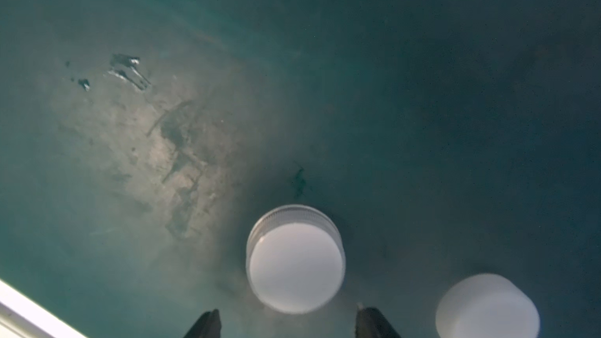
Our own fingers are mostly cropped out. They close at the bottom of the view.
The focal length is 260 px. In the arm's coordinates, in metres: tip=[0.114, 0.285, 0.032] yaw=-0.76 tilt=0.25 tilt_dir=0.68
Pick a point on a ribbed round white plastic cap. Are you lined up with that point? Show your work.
Ribbed round white plastic cap: at (295, 261)
Where the gripper would land: (285, 311)
Gap right in the image ≈ 0.004 m
Gap up in the image ≈ 0.020 m
Image right, in the arm's axes = (cos(yaw), sin(yaw)) = (cos(-0.76), sin(-0.76)) = (0.725, -0.689)
Image up, in the arm's axes = (-sin(yaw), cos(yaw)) = (0.689, 0.725)
Move = gap right * image right + gap up * image up = 0.004 * (0.725, -0.689) + 0.020 * (0.689, 0.725) = (0.017, 0.012) m
New position = tip + move = (0.114, 0.285) + (0.017, 0.012) = (0.131, 0.297) m
Distance to move = sqrt(0.017^2 + 0.012^2) = 0.021 m
Lined up (within 0.02 m)? 0.021 >= 0.02, so no
